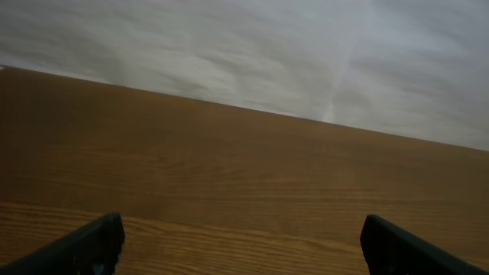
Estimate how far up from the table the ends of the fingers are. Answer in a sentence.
The tool tip's height over the table is 17.5 centimetres.
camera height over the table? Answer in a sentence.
The lens's height over the table is 25.3 centimetres.
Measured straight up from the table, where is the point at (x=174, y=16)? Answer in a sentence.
Relative to the table, the height of the point at (x=174, y=16) is 18.4 centimetres.
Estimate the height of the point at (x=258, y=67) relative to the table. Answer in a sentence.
The point at (x=258, y=67) is 10.9 centimetres above the table.
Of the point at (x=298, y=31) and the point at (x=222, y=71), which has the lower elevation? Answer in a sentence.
The one that's lower is the point at (x=222, y=71).
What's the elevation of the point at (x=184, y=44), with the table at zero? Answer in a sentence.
Relative to the table, the height of the point at (x=184, y=44) is 12.8 centimetres.
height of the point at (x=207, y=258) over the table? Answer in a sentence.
The point at (x=207, y=258) is 0.0 centimetres above the table.
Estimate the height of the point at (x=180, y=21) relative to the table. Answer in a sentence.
The point at (x=180, y=21) is 17.5 centimetres above the table.
